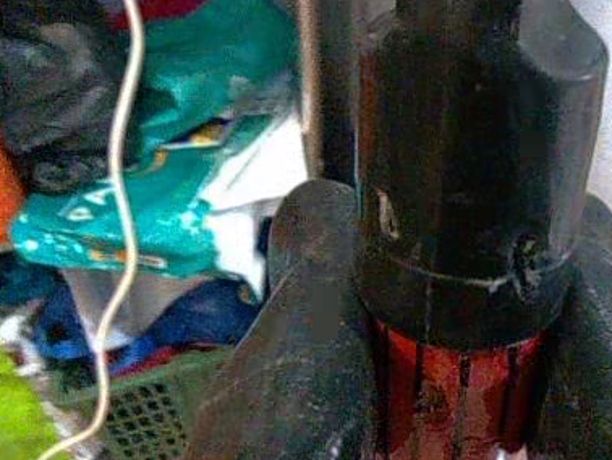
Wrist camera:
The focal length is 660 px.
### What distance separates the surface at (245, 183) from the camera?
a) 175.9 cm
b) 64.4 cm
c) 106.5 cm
b

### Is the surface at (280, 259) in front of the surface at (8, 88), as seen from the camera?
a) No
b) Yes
b

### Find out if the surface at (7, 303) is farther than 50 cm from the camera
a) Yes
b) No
a

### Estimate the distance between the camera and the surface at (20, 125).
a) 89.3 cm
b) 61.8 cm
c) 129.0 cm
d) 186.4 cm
b

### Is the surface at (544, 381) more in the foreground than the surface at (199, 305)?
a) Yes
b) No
a

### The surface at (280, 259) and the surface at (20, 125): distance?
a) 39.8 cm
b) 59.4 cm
b

